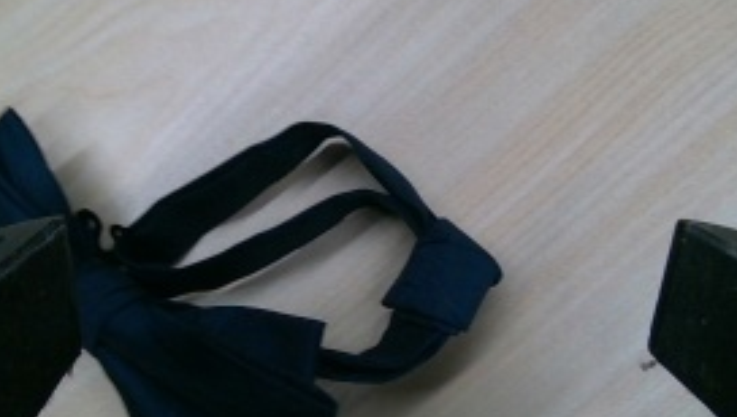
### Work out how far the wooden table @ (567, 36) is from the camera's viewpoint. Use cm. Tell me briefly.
The wooden table @ (567, 36) sits 15.2 centimetres from the camera.

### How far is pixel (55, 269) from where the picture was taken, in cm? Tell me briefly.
The camera sees pixel (55, 269) at a depth of 8.4 centimetres.

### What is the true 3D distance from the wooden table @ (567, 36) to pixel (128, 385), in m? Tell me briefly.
The straight-line distance between the wooden table @ (567, 36) and pixel (128, 385) is 0.133 metres.

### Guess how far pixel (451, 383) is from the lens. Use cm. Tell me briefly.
Along the camera's viewing axis, pixel (451, 383) is 13.7 centimetres out.

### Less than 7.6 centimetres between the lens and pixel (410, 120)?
No

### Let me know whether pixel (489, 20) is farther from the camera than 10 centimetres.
Yes

